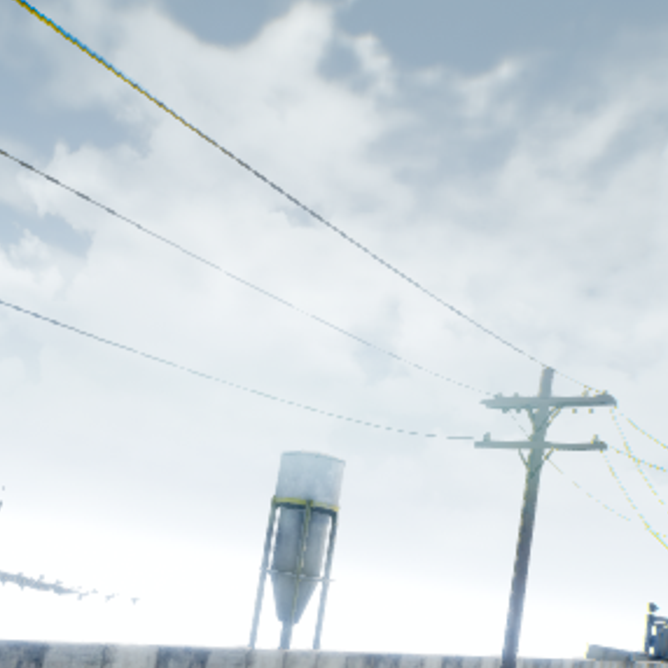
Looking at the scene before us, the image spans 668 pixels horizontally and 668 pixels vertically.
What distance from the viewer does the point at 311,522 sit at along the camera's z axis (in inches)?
1800

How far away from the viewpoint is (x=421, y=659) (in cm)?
1939

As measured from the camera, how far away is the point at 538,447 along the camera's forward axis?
1441 centimetres

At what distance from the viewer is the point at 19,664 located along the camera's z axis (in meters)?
9.70

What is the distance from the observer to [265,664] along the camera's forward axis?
1421 cm
